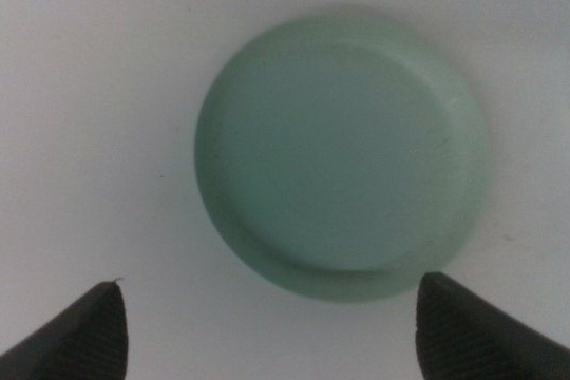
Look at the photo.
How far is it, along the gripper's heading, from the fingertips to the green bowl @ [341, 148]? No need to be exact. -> 22 centimeters.
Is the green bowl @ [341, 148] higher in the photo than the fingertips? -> Yes.
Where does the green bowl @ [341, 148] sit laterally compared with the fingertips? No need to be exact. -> Right: 6 centimeters.
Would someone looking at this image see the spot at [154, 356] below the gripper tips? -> Yes.
